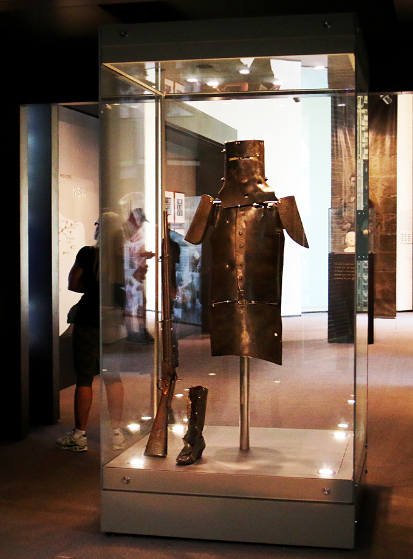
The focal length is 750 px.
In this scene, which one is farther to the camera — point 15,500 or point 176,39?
point 15,500

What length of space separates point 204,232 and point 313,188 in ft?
1.78

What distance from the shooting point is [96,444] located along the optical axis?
194 inches

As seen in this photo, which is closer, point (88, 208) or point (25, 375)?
point (25, 375)

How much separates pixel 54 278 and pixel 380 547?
3.11 m

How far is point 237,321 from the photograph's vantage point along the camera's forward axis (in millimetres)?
3430

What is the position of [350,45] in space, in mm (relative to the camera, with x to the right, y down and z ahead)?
(588, -955, 3053)

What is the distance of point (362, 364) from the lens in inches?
138

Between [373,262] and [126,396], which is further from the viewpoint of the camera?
[373,262]

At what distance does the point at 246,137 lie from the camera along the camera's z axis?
11.5ft

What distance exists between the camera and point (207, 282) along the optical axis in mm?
3529

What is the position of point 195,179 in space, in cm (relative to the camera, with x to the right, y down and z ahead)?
(-5, -48, 359)

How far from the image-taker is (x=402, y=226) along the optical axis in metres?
14.0

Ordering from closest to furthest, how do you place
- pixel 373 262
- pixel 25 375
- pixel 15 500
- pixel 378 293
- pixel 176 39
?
pixel 176 39, pixel 15 500, pixel 25 375, pixel 373 262, pixel 378 293

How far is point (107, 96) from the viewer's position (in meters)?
3.26

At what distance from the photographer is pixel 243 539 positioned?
126 inches

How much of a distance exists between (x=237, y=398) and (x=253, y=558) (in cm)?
81

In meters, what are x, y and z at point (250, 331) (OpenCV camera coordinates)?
(0.20, 0.24, 3.41)

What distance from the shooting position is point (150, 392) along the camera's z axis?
3656mm

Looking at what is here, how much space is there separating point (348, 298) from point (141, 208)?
1.06 meters

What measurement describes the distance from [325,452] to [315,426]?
7.4 inches

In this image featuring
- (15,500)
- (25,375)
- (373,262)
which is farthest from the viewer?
(373,262)

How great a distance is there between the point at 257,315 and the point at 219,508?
34.0 inches
